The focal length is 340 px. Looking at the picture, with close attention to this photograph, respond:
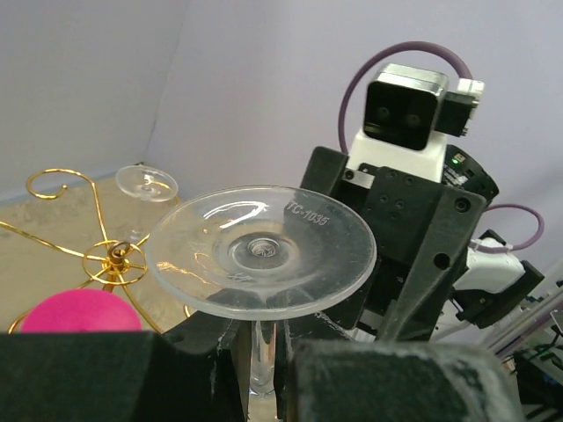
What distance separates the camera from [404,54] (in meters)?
0.69

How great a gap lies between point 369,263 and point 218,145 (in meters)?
0.87

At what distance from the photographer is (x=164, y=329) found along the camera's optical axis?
0.64 meters

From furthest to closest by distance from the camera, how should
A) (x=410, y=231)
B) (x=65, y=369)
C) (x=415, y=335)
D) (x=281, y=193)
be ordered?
(x=410, y=231) → (x=415, y=335) → (x=281, y=193) → (x=65, y=369)

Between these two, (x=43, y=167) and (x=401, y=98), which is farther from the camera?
(x=43, y=167)

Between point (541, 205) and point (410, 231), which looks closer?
point (410, 231)

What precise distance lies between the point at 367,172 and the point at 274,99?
2.147 feet

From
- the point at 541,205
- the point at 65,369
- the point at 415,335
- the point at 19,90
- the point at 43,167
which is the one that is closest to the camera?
the point at 65,369

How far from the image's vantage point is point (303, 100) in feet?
2.59

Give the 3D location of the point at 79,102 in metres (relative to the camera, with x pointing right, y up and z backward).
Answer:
(-0.448, 0.242, -0.734)

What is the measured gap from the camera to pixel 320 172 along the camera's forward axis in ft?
0.67

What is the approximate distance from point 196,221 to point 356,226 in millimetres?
53

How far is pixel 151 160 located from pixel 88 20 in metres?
0.44

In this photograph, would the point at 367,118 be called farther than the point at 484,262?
No

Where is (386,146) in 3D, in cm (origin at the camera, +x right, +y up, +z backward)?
(6.3, 4.3, -21.5)

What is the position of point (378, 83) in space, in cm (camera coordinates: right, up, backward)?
(5.3, 7.5, -19.6)

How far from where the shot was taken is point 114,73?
767mm

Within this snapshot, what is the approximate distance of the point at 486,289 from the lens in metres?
0.46

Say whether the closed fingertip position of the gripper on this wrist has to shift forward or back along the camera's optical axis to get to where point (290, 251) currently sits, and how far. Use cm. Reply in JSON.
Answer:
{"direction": "back", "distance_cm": 3.9}

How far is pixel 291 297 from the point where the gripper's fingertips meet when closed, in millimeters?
62

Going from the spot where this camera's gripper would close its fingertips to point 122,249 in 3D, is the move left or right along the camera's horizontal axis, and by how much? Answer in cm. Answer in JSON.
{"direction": "left", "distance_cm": 14.5}

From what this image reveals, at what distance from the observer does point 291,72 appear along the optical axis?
0.78 meters

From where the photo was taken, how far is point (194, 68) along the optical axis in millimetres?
872

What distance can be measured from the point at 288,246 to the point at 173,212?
0.131 feet

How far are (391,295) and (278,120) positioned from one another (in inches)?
27.06

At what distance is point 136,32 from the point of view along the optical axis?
750mm

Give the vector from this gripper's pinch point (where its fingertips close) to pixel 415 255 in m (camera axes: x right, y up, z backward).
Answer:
(0.081, 0.002, -0.043)
